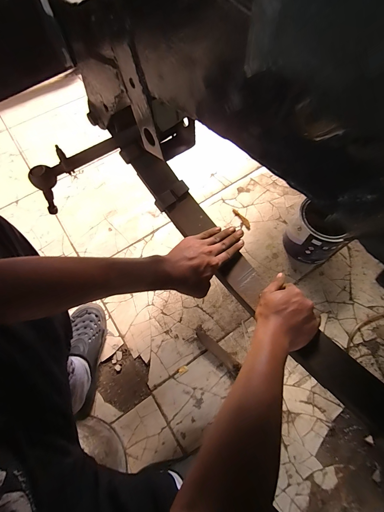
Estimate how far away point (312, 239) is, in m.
0.65
